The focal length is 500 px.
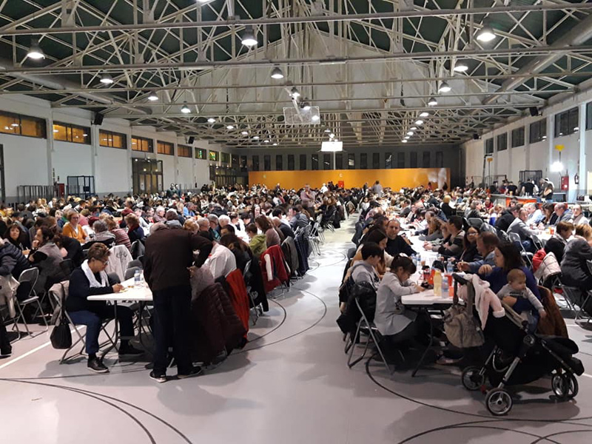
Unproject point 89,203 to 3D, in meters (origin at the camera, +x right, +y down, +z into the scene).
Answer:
(-5.50, -0.50, 13.28)

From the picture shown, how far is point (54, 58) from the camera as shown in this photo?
15336 mm

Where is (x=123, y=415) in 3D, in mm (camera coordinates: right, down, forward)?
(-1286, 1446, 3736)

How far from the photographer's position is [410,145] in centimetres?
4200

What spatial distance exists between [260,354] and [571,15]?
37.5ft

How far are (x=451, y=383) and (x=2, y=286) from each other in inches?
183

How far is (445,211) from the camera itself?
12.2 metres

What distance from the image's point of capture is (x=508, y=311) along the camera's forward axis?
3.63 m

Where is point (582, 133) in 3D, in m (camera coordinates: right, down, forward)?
(9.72, -3.00, 16.98)

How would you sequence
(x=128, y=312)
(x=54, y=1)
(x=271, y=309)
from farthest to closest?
1. (x=54, y=1)
2. (x=271, y=309)
3. (x=128, y=312)

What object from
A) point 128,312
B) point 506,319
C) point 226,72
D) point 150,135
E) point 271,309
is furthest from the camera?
point 150,135

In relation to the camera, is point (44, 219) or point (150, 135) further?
point (150, 135)

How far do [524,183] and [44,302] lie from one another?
59.5 feet

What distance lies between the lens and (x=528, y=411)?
3.65m

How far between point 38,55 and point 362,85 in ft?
59.2

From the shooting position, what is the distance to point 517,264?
13.3 feet

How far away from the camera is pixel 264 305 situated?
6035mm

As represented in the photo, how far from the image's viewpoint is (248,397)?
400cm

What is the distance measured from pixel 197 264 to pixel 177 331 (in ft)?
1.97

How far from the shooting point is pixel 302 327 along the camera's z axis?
5.87m

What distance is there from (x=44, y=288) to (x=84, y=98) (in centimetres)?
1553

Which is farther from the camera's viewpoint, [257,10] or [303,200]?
[257,10]
